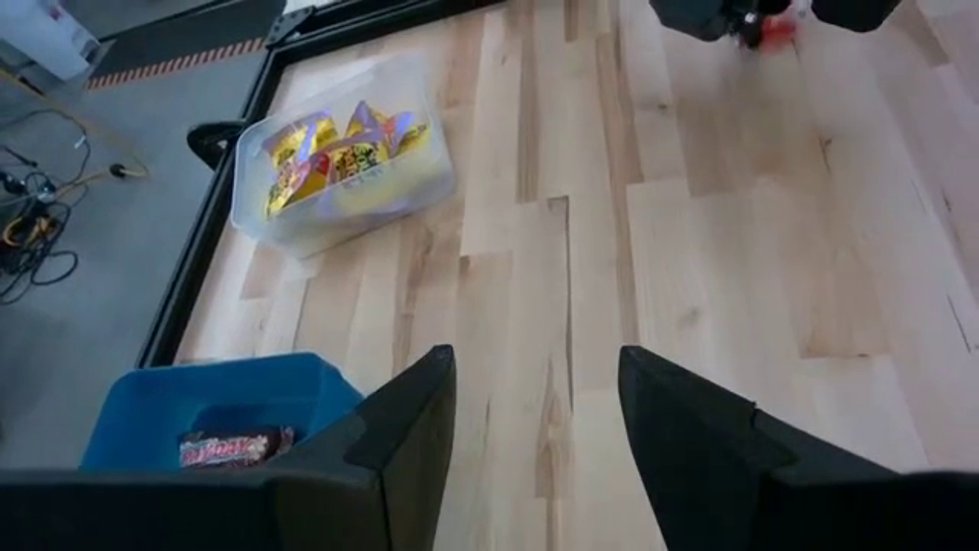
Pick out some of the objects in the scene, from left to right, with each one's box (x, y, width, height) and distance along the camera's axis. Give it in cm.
black cable bundle: [0, 202, 78, 104], 237.0 cm
blue plastic bin: [81, 354, 282, 116], 36.9 cm
dark candy bar: [179, 427, 116, 41], 35.7 cm
clear plastic container: [231, 55, 223, 204], 40.1 cm
yellow snack bag: [265, 112, 73, 105], 41.7 cm
yellow snack bag: [329, 132, 60, 49], 41.9 cm
yellow snack bag: [346, 101, 41, 37], 45.8 cm
yellow snack bag: [395, 124, 33, 32], 44.3 cm

